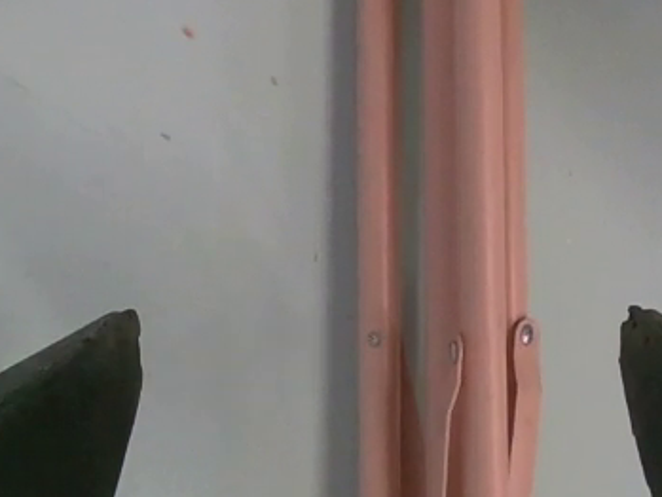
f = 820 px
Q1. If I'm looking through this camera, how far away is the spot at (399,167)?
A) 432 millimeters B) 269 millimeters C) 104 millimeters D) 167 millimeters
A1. B

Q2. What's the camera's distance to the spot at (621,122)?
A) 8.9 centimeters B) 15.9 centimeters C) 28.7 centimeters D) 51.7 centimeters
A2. C

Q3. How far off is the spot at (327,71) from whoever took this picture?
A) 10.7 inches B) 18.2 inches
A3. A

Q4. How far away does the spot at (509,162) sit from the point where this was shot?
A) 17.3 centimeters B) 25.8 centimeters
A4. B

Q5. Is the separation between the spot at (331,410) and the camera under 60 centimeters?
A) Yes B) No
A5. A

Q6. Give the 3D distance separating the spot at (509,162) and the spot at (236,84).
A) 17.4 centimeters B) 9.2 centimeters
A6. B

